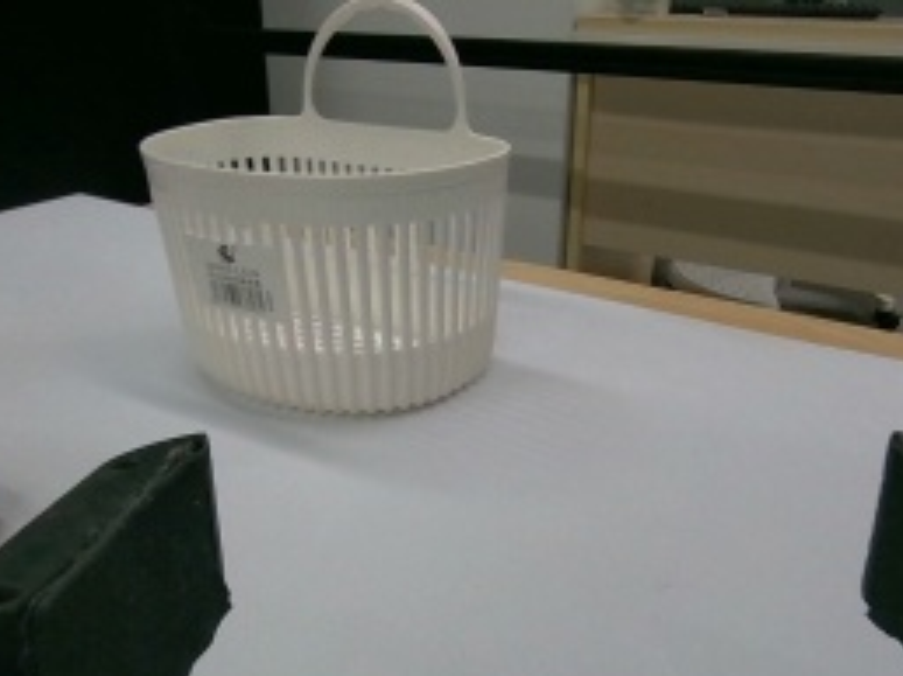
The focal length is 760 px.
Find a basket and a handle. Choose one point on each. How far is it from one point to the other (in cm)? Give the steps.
Basket: pixel (334, 218), depth: about 27.3 cm
Handle: pixel (323, 36), depth: about 35.4 cm
Offset in the image plane: about 10.9 cm
Depth offset = 35.4 - 27.3 = 8.1 cm
Total distance = sqrt(offset in the image plane^2 + depth offset^2) = sqrt(10.9^2 + 8.1^2) = 13.6 cm
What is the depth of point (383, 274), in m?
0.288
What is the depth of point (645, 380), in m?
0.355
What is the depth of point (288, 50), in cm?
133.3
